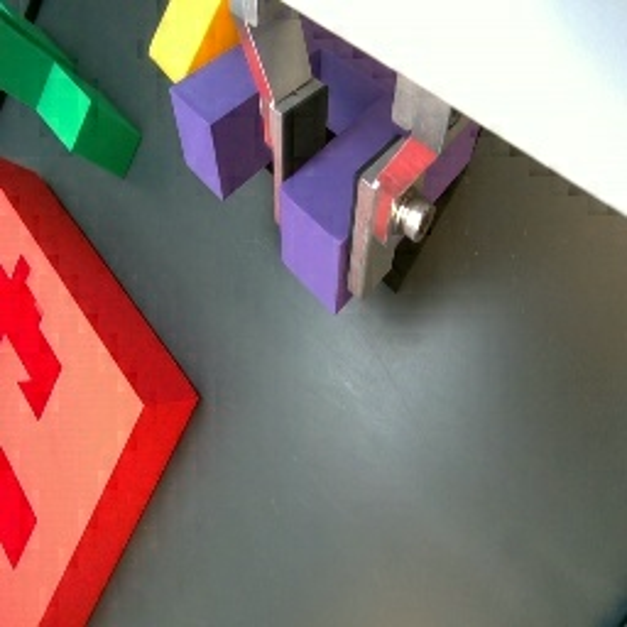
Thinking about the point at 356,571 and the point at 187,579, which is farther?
the point at 187,579

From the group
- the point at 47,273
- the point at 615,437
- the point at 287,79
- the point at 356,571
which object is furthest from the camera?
the point at 47,273

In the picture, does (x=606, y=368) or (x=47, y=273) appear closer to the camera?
(x=606, y=368)

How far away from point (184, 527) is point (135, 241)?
0.163m

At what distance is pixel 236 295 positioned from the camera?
25.7cm

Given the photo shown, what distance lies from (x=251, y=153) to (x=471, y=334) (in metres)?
0.134

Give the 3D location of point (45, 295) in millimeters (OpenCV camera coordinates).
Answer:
(-173, -11, 252)

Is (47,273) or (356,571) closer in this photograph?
(356,571)

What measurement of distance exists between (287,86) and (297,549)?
7.53 inches

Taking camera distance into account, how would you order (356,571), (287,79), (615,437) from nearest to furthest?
(287,79), (615,437), (356,571)

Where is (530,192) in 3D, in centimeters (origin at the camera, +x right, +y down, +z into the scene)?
(11.4, -4.7, 19.4)

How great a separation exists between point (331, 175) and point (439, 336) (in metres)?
0.096

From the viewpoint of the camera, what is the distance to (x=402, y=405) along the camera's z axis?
21.2 centimetres

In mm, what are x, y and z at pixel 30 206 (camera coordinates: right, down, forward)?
(-206, -61, 284)

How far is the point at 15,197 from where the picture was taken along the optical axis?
11.07 inches

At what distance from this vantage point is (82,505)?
22.7 centimetres

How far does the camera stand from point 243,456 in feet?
0.812

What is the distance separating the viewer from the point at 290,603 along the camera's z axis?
23.0 centimetres

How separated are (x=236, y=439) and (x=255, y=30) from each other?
0.602 feet

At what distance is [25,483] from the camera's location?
9.72 inches

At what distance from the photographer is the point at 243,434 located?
24.9 cm

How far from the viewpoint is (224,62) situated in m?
0.190

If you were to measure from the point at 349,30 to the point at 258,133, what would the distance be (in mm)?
122
